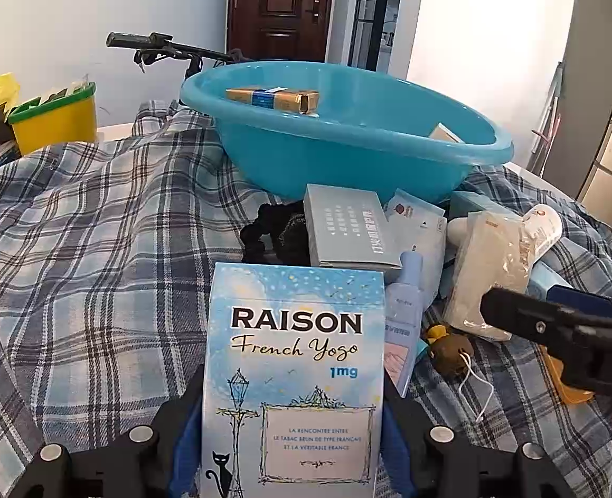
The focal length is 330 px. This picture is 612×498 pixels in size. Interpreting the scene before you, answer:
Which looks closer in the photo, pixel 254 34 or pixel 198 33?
pixel 198 33

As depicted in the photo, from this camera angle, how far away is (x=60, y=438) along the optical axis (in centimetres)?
9.9

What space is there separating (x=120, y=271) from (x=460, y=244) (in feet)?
0.737

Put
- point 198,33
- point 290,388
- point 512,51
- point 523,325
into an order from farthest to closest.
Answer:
point 198,33 → point 512,51 → point 523,325 → point 290,388

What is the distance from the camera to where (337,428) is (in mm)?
84

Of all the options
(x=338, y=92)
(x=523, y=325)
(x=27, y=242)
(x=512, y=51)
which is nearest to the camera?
(x=523, y=325)

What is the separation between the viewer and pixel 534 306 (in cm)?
11.3

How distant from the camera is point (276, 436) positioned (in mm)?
82

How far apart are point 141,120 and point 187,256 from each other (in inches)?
12.78

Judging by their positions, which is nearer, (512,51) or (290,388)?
(290,388)

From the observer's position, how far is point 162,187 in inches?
9.83

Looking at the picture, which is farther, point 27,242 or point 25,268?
point 27,242

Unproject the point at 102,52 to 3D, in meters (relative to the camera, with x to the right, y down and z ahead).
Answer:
(-0.728, -0.758, 0.865)

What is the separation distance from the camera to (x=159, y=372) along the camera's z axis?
0.455 feet

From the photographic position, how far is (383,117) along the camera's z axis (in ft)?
1.431

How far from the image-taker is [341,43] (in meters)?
2.884

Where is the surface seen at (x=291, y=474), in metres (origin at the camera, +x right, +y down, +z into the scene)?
(-0.004, 0.064, 0.077)

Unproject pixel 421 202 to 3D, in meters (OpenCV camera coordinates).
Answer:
(0.081, -0.034, 0.218)

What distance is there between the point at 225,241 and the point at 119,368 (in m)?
0.119

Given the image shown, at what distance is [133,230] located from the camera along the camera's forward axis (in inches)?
8.71

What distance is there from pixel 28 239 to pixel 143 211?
125 millimetres

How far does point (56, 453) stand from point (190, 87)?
28.4 centimetres

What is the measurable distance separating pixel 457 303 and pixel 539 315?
0.247 ft
